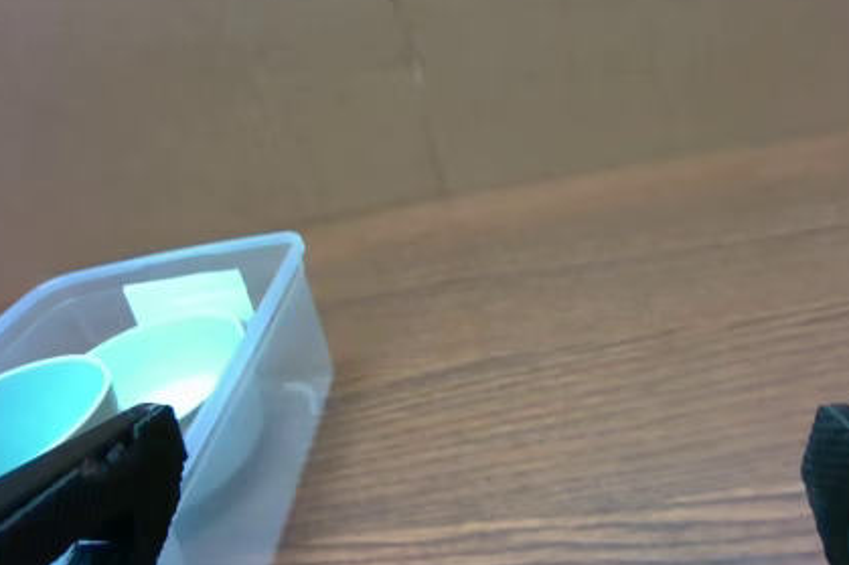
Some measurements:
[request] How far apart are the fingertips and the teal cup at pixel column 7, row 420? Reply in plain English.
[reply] Around 10.6 in to the teal cup at pixel column 7, row 420.
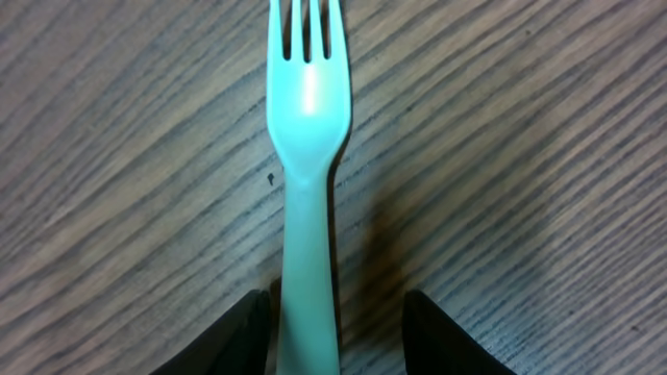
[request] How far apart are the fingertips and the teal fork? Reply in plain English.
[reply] Around 2.5 in to the teal fork.
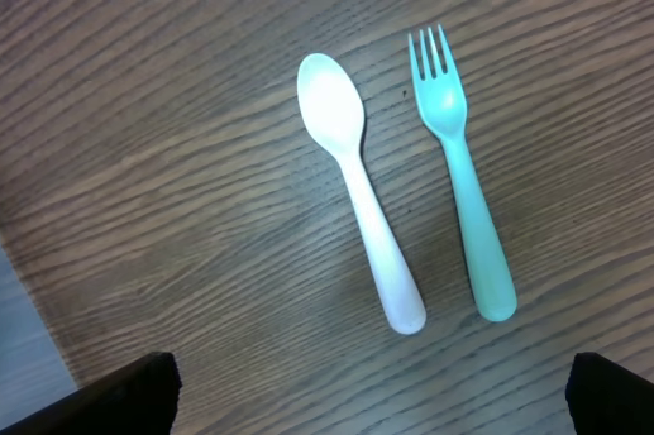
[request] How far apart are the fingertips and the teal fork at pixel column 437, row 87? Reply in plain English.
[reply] Around 6.5 in to the teal fork.
